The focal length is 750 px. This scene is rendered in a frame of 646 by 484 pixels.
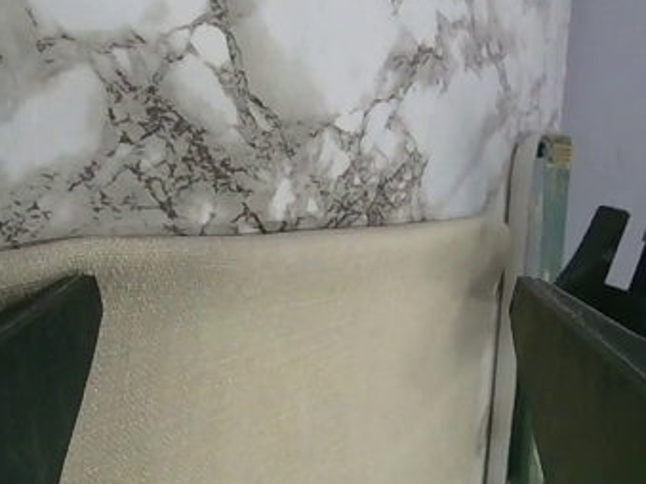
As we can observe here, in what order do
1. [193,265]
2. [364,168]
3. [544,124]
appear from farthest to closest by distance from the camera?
1. [544,124]
2. [364,168]
3. [193,265]

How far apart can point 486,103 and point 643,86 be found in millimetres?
505

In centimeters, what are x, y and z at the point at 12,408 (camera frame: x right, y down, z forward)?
(-4.7, 2.5, 11.4)

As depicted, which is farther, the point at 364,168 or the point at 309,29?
the point at 364,168

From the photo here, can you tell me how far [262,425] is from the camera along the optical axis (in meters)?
0.239

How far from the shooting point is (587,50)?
0.926 metres

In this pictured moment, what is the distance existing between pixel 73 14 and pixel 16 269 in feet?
0.165

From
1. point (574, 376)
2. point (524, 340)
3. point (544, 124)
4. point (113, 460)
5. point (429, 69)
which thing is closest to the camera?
point (574, 376)

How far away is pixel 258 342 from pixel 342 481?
0.110m

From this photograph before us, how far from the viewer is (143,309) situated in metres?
0.173

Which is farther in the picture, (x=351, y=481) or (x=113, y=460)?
(x=351, y=481)

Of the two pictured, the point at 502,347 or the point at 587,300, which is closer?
the point at 587,300

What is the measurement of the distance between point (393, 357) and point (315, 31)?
173 millimetres

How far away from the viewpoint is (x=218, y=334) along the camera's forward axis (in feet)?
0.679

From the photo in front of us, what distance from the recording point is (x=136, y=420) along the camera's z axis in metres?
0.176

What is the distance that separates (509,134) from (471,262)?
148 millimetres

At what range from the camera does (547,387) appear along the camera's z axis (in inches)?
5.04

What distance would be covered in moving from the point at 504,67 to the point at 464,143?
123 mm

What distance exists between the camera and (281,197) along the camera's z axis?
233 millimetres

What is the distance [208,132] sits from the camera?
19.2 centimetres

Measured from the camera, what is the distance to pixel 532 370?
137 mm

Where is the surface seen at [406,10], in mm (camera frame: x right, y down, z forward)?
(37, -103, 326)

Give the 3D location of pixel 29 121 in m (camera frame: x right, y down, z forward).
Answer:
(-0.054, -0.022, 0.136)
